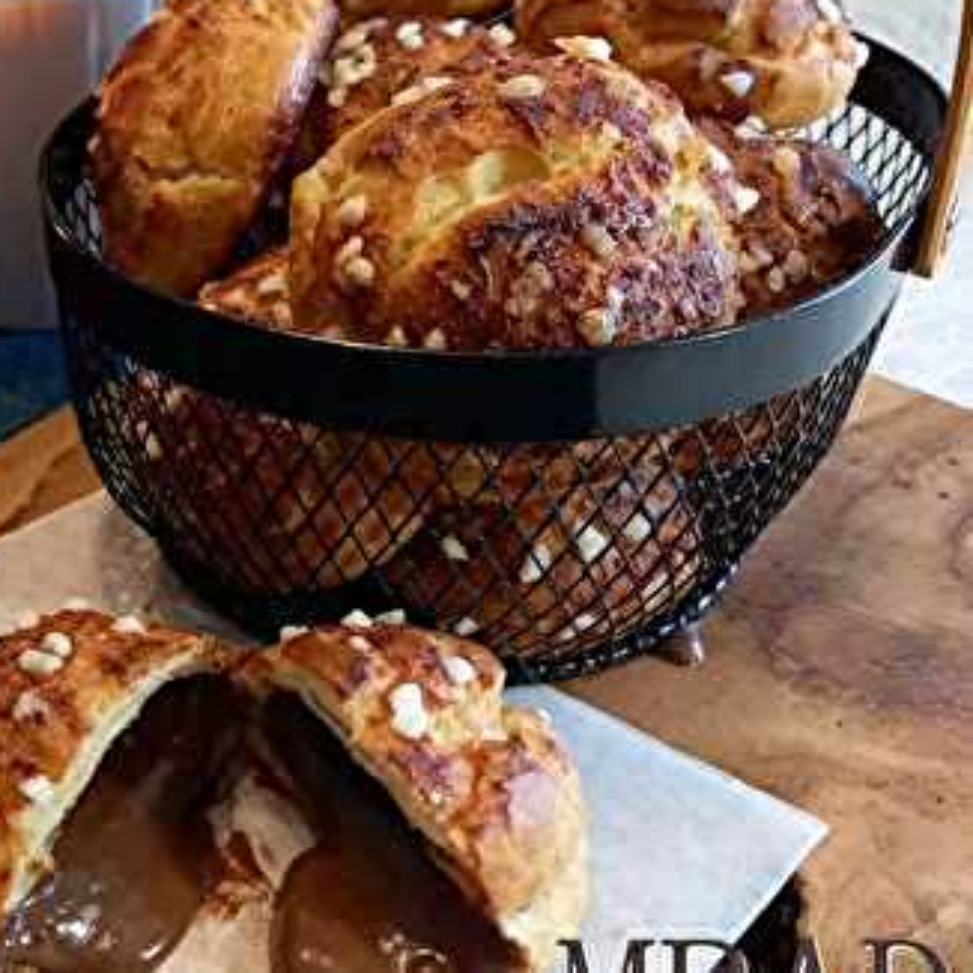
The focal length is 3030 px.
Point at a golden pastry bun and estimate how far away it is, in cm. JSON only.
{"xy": [517, 216], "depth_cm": 64.0}
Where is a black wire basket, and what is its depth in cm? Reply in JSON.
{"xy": [473, 440], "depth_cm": 64.0}
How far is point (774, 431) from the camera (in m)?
0.684
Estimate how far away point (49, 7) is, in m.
0.872
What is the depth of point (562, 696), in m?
0.700
